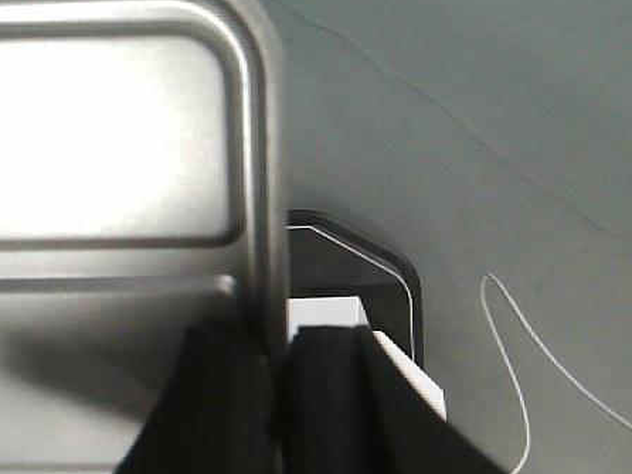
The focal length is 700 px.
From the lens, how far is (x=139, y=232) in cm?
11.5

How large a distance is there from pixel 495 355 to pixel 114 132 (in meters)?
1.008

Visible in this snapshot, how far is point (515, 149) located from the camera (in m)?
0.930

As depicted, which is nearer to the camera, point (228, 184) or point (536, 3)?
point (228, 184)

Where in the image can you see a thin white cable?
[520,381]

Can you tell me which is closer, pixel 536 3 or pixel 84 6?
pixel 84 6

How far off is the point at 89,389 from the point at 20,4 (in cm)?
6.4

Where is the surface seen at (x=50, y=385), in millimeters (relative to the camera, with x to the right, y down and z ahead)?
(-45, 25, 118)

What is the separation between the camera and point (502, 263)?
96.0cm

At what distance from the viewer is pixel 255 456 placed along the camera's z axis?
8.1 centimetres

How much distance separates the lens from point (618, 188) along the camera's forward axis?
98.0 centimetres

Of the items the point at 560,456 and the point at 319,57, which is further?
the point at 560,456

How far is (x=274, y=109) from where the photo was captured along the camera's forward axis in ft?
0.353

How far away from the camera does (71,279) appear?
112mm

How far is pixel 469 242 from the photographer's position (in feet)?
3.121

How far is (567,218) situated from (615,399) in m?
0.567

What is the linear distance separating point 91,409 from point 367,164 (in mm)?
827

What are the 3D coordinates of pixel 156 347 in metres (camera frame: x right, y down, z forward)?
(-0.027, 0.019, 0.117)
